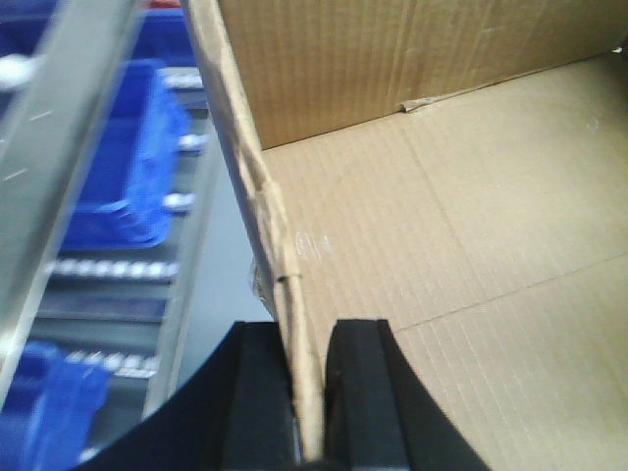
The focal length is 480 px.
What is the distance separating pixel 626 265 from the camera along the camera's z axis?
11.91 inches

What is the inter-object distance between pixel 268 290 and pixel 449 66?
0.262 meters

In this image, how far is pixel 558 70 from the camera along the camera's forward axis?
14.33 inches

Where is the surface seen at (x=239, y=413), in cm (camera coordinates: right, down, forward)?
(-1.0, 3.1, 7.5)

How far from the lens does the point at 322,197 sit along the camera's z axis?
321mm

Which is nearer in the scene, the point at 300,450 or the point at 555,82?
the point at 300,450

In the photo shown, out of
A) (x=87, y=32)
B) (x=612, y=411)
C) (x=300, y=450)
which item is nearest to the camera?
(x=300, y=450)

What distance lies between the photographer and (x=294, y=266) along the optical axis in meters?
0.101

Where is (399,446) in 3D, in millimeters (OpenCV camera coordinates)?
(14, 33, 68)

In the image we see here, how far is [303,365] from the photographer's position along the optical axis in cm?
8.8

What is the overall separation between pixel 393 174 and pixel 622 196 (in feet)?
0.488

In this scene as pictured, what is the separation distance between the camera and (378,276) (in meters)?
0.294

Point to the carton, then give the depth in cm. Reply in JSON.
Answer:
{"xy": [441, 226], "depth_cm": 31.0}

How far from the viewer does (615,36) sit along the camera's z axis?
351 mm

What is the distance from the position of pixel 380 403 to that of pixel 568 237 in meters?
0.275

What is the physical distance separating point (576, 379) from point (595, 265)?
72mm

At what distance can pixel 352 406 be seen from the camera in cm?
7.7

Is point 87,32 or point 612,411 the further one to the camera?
point 87,32
